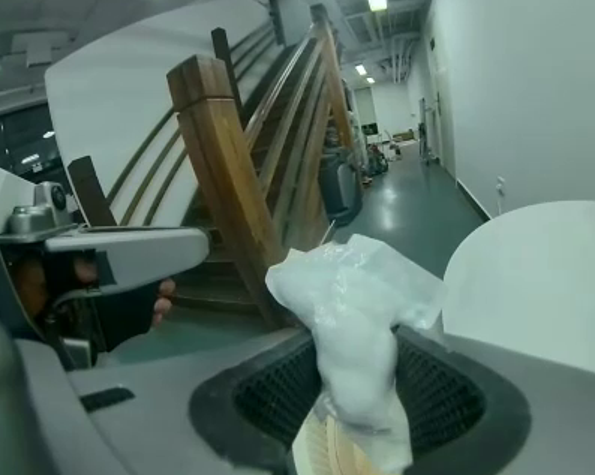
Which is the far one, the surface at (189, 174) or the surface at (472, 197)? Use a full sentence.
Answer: Comparing how far the surface at (189, 174) and the surface at (472, 197) are from the camera, the farther is the surface at (189, 174).
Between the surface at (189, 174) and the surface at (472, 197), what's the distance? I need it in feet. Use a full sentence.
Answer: Going straight from the surface at (189, 174) to the surface at (472, 197) covers 9 feet.
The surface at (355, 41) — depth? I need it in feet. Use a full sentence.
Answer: The range from the camera to the surface at (355, 41) is 9 feet.
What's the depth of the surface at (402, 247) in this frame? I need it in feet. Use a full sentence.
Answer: The z-distance from the camera to the surface at (402, 247) is 5 feet.
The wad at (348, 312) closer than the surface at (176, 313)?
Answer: Yes.
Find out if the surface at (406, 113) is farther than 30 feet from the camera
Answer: No.
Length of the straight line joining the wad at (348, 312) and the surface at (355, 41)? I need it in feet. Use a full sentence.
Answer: Measured in 3D, the distance from the wad at (348, 312) to the surface at (355, 41) is 14 feet.
